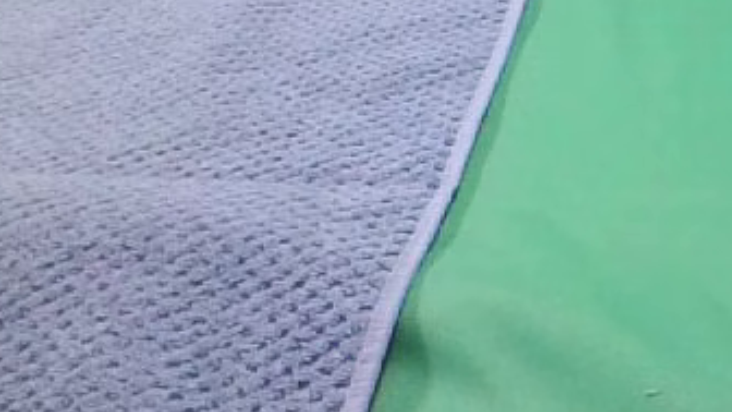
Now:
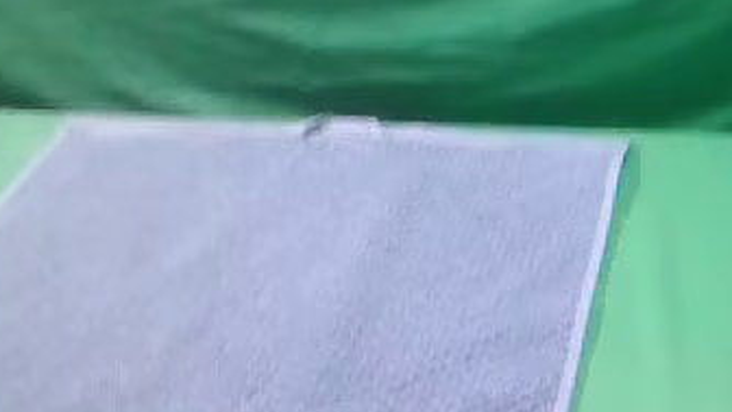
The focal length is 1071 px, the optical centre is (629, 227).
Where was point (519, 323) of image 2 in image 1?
[447, 14]
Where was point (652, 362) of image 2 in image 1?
[594, 41]
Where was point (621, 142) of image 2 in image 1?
out of view
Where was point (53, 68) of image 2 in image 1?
out of view
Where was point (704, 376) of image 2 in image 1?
[651, 50]
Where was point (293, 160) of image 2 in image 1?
out of view
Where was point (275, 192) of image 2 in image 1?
out of view
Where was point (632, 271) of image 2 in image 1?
out of view
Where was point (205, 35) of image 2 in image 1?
out of view
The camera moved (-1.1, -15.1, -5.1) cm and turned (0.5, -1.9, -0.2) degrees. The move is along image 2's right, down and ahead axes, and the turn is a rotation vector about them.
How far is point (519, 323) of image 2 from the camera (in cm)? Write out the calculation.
In image 1: (447, 14)
Lens distortion: small
Corrected for the turn = (447, 14) rotated by (-0.5, 1.9, 0.2) degrees = (484, 24)
Disparity in y = 24 − 323 = -299 px
Pixels from centre = 24 − 227 = -203 px
Depth = (focal length × move down − pixels from centre × move ahead) / disparity = (1071 × (-15.1) − (-203) × (-5.1)) / (-299) = (-16172.1 − 1035.3) / (-299) = -17207.4 / (-299) = 57.5 cm
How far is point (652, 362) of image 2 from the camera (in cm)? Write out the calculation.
In image 1: (594, 41)
Lens distortion: small
Corrected for the turn = (594, 41) rotated by (-0.5, 1.9, 0.2) degrees = (630, 51)
Disparity in y = 51 − 362 = -311 px
Pixels from centre = 51 − 227 = -176 px
Depth = (focal length × move down − pixels from centre × move ahead) / disparity = (1071 × (-15.1) − (-176) × (-5.1)) / (-311) = (-16172.1 − 897.6) / (-311) = -17069.7 / (-311) = 54.9 cm
